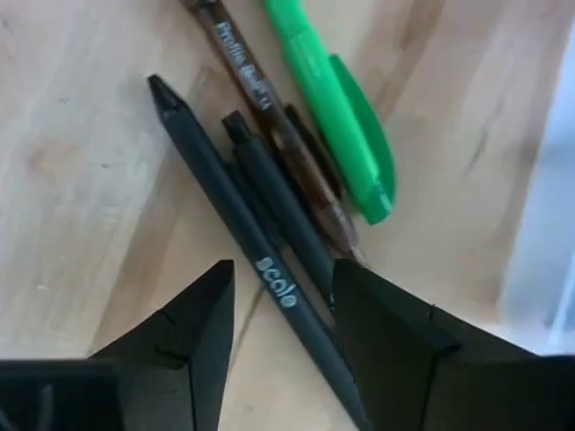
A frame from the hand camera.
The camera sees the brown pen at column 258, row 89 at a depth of 11.6 centimetres.
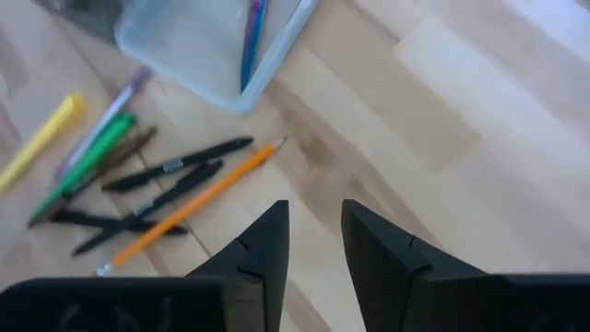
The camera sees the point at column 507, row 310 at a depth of 3.7 centimetres.
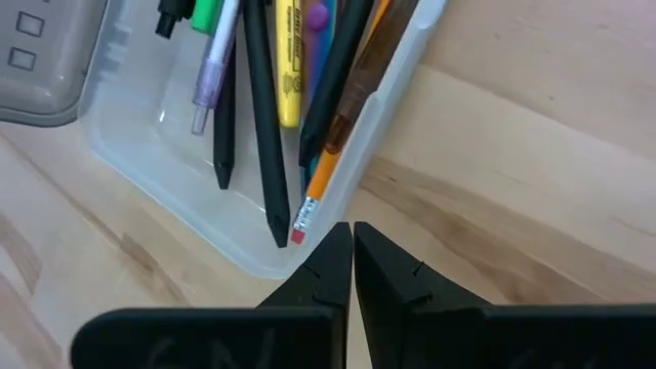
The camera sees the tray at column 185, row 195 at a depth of 17.9 centimetres.
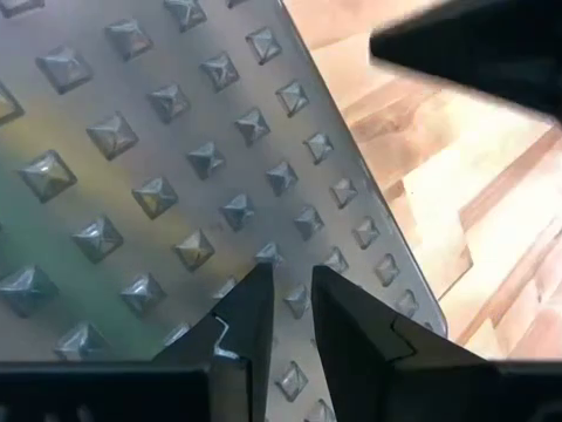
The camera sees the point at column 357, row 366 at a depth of 7.0 centimetres.
